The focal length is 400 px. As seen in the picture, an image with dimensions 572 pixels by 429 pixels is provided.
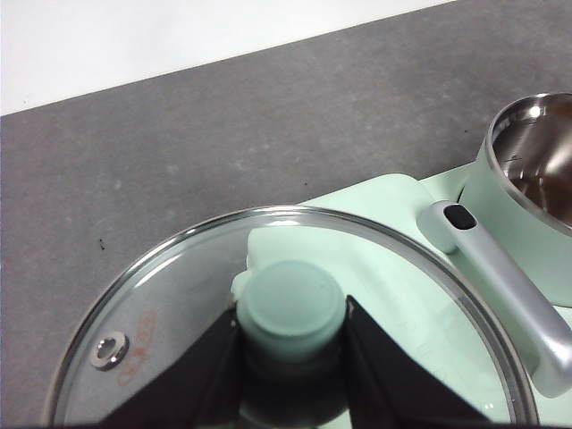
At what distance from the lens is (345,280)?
16.2 cm

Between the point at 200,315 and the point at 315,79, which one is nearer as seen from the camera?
the point at 200,315

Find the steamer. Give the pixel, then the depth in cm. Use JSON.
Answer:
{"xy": [536, 179], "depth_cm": 36.6}

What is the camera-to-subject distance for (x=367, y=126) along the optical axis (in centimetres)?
54.1

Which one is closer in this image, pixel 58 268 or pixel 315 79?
pixel 58 268

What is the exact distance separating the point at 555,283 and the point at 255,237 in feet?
0.819

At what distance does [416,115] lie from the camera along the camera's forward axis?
551 millimetres

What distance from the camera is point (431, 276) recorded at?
15.9 centimetres

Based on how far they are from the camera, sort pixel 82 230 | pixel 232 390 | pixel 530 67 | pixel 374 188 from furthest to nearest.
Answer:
pixel 530 67, pixel 82 230, pixel 374 188, pixel 232 390

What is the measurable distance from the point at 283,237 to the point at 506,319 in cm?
17.6

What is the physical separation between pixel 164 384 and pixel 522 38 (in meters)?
0.769

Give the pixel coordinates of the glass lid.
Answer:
(180, 332)

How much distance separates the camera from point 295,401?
0.341 feet

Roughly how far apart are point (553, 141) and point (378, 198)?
15.6 centimetres

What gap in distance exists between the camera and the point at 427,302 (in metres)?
0.155

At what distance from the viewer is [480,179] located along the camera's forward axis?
0.318 m

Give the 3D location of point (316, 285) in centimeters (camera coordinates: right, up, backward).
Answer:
(0.6, -1.8, -10.3)

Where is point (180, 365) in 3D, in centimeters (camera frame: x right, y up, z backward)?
(-2.3, -3.1, -8.4)

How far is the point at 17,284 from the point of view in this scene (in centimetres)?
40.9
